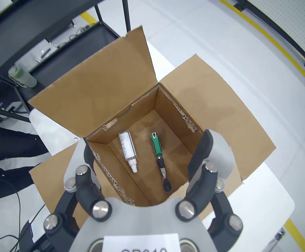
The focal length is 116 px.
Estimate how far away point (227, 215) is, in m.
0.066
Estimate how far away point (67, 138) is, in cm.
41.0
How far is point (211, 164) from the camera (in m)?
0.074
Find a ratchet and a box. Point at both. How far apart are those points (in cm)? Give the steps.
Ratchet: at (160, 160), depth ≈ 37.8 cm
Box: at (114, 78), depth ≈ 22.5 cm
Difference in the image plane ≈ 23.1 cm
Depth difference = 37.8 − 22.5 = 15.3 cm
Total distance = √(difference in the image plane² + depth difference²) = √(23.1² + 15.3²) = 27.7 cm
